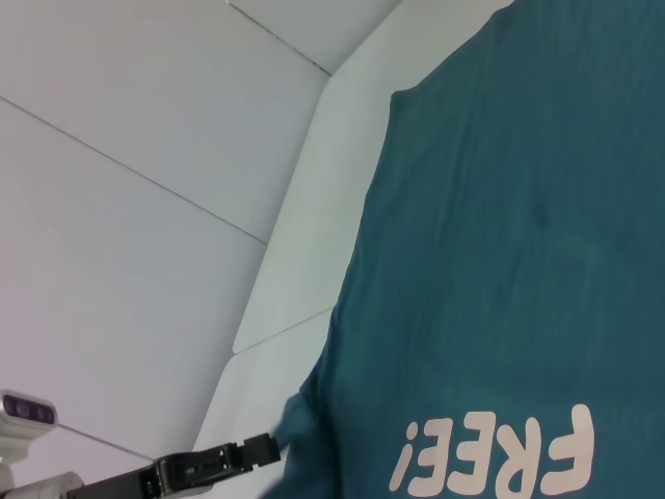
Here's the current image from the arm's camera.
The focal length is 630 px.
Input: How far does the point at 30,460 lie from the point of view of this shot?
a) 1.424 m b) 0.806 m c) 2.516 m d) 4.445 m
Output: b)
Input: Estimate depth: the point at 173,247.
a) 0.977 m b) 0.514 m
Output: a)
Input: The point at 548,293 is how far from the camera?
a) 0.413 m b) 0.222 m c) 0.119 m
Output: a)
